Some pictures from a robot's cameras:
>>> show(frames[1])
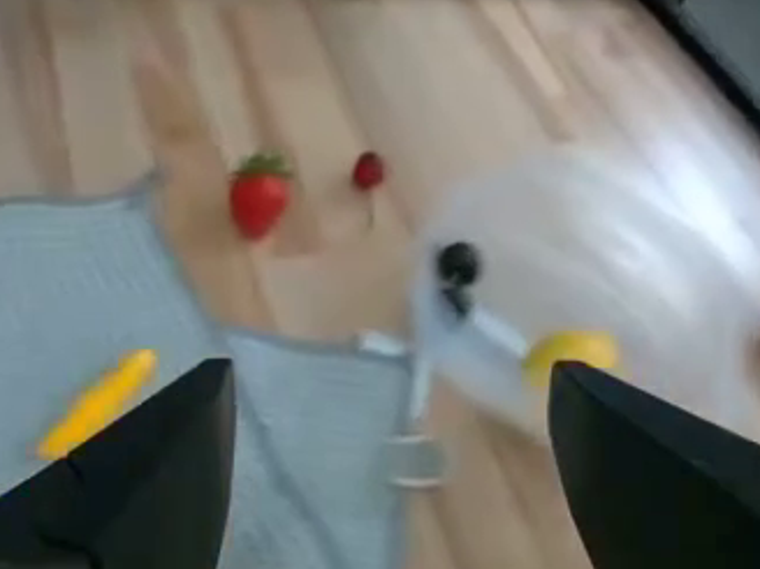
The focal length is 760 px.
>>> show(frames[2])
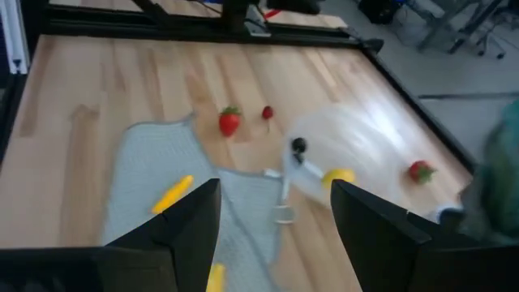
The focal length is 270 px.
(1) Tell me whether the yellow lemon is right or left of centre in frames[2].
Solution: Right
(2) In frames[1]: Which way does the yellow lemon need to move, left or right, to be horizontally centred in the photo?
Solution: Left
